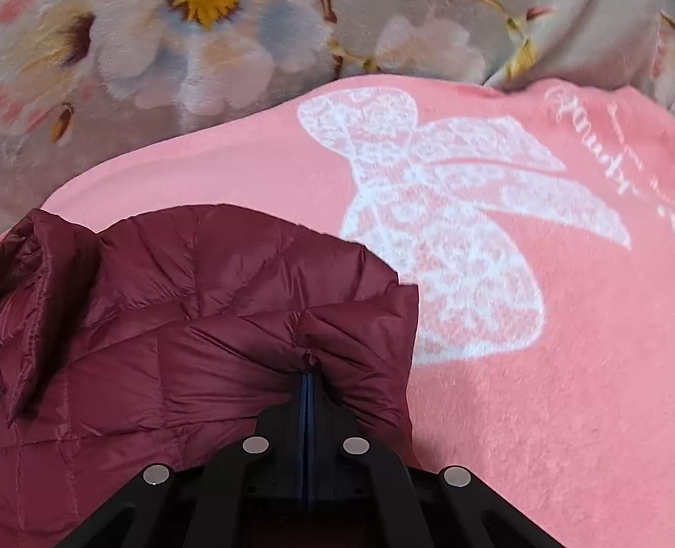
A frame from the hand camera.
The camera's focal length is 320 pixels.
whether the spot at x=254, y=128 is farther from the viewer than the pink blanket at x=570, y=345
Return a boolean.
True
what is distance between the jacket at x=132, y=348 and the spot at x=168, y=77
Looks like 0.267 m.
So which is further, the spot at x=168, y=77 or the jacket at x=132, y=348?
The farther one is the spot at x=168, y=77.
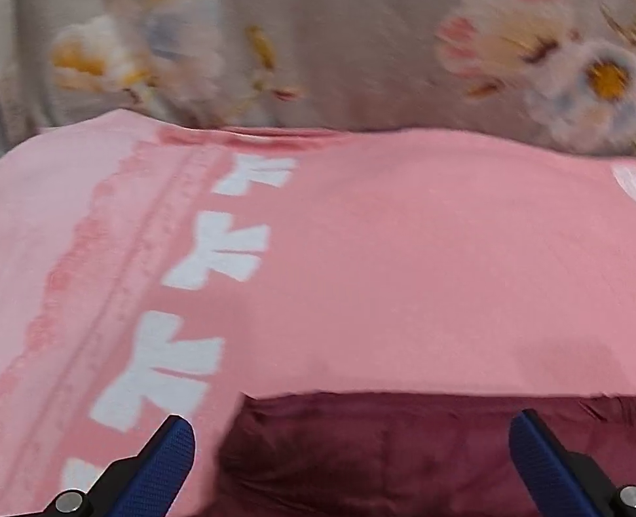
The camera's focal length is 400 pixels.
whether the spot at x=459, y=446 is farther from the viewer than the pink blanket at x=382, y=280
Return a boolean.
False
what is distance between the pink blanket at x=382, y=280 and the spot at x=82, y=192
Looks like 0.357 m.
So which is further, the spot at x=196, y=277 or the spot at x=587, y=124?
The farther one is the spot at x=587, y=124.
